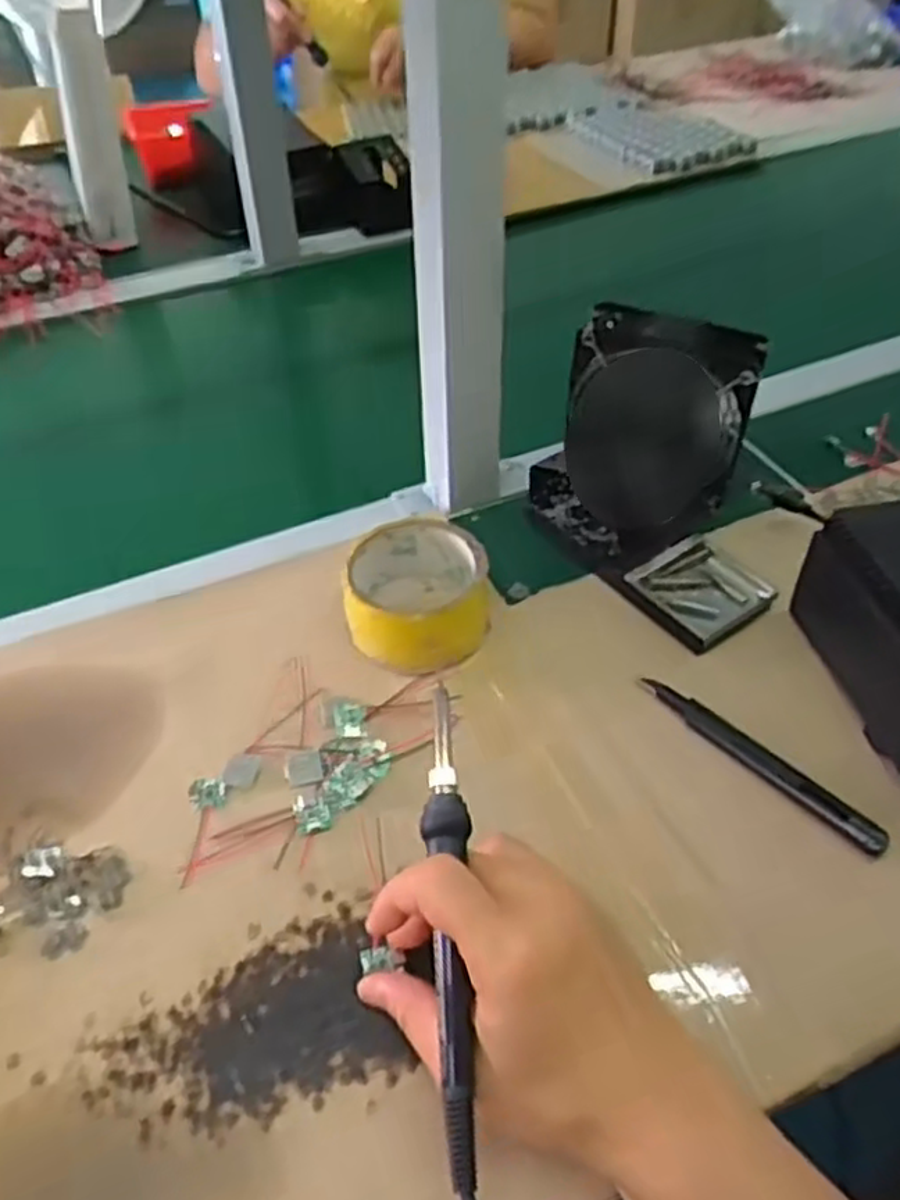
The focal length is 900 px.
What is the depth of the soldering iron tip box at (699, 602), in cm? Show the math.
Endpoints: (599, 574), (777, 597)
Real span ≈ 11.4 cm
Span in pixels = √((777 - 599)² + (597 - 574)²) = 179 px
Depth = focal length · real span / span in pixels = 900 · 11.4 / 179 = 57.3 cm
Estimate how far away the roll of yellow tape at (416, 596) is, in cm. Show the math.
Endpoints: (416, 517), (416, 675)
Real span ≈ 9.6 cm
Span in pixels = 675 - 517 = 158 px
Depth = focal length · real span / span in pixels = 900 · 9.6 / 158 = 54.7 cm
